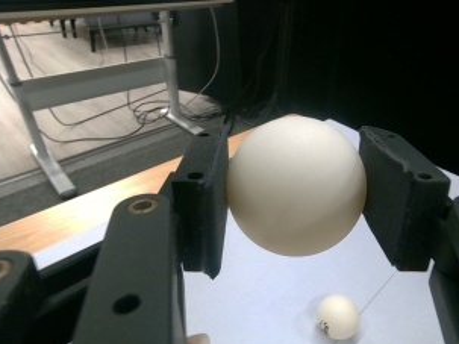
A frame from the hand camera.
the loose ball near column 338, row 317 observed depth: 297 millimeters
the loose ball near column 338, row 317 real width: 40 millimeters
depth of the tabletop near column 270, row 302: 344 millimeters
